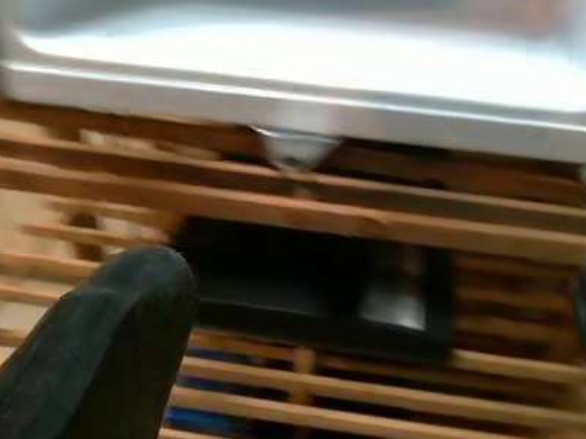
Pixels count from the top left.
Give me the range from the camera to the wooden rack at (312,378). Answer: About 18.1 inches
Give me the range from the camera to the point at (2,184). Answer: About 14.1 inches
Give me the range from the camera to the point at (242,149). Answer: About 15.4 inches
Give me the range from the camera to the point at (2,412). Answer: About 2.3 inches
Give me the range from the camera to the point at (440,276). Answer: About 19.5 inches
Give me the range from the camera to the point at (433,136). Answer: About 14.0 inches
